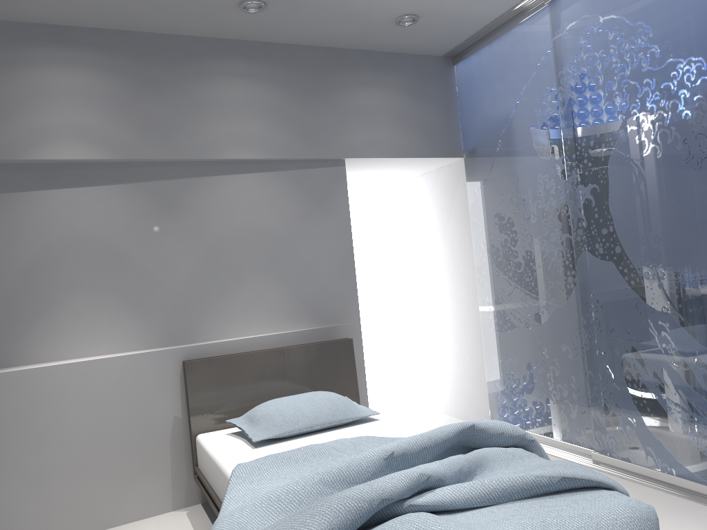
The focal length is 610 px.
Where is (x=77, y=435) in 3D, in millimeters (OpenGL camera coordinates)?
(-1442, -890, -3200)

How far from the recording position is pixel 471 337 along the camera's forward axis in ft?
15.2

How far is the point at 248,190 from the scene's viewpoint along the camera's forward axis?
3.85 m

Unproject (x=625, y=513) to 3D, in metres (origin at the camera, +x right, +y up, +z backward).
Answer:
(0.81, -0.74, -1.81)

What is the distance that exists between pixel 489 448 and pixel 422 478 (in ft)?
1.59

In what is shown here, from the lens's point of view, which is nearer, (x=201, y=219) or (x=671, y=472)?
(x=671, y=472)

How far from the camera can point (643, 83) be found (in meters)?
3.00

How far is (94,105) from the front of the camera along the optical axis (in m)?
3.44

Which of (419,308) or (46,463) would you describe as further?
(419,308)

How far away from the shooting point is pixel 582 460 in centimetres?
358

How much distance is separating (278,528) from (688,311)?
2.21 m

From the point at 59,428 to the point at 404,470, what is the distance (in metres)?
2.10

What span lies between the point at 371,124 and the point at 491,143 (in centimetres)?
83

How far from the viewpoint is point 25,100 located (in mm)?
3293

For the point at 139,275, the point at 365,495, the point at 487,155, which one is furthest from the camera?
the point at 487,155

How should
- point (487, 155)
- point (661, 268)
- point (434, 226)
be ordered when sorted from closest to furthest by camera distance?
point (661, 268) → point (487, 155) → point (434, 226)

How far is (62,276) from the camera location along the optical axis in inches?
134

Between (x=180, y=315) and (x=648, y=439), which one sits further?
(x=180, y=315)

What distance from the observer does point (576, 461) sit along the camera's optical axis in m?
3.58

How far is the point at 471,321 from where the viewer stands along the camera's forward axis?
4604mm

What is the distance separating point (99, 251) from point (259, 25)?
1.63 metres

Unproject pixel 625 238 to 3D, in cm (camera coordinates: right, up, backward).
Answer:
(141, 14, -317)

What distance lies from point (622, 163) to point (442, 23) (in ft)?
4.89
